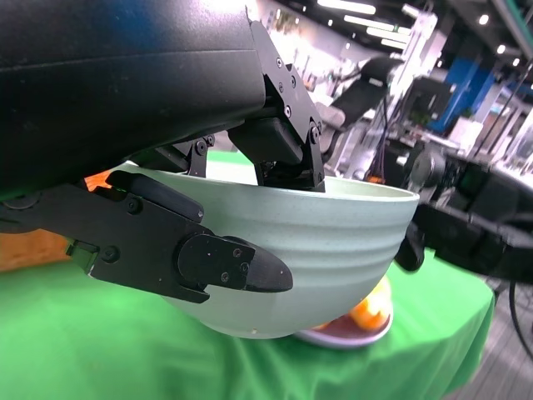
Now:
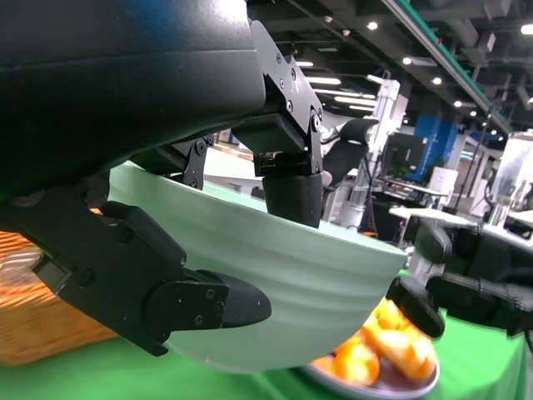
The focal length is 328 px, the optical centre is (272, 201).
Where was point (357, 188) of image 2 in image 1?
[371, 132]
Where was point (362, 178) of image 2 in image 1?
[378, 122]
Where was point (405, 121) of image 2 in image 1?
[438, 63]
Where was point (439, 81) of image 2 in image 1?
[485, 20]
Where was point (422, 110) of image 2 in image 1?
[460, 53]
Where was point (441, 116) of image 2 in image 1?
[480, 61]
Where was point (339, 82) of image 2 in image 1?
[374, 10]
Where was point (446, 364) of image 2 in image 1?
[405, 317]
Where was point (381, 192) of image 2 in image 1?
[395, 139]
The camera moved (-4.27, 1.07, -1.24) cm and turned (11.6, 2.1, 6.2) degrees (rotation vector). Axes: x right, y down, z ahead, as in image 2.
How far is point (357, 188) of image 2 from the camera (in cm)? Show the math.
In image 1: (371, 132)
Lens distortion: small
With the camera's turn undone = (371, 132) rotated by (-11.6, -2.1, -6.2) degrees = (352, 190)
Disparity in x = 352 − 357 = -5 px, too small to triangulate
Depth ≈ 274.1 cm
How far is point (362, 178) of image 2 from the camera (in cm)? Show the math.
In image 1: (378, 122)
Lens distortion: small
With the camera's turn undone = (378, 122) rotated by (-11.6, -2.1, -6.2) degrees = (357, 180)
Disparity in x = 357 − 362 = -5 px, too small to triangulate
Depth ≈ 272.2 cm
